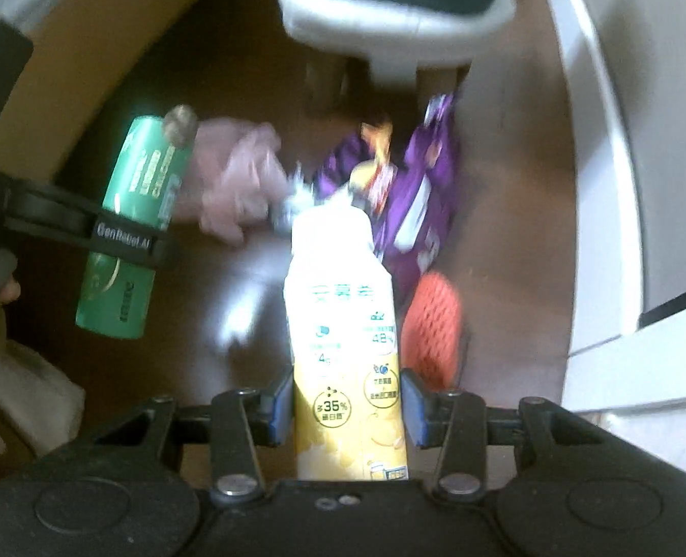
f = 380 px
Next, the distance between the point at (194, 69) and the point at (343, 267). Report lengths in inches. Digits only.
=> 20.7
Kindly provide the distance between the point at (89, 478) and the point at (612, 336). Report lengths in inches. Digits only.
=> 14.9
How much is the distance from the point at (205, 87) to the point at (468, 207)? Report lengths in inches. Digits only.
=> 15.7
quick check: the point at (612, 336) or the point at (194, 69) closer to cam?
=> point at (612, 336)
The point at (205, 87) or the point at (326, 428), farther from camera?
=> point at (205, 87)
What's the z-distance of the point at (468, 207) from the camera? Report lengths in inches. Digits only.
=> 15.9
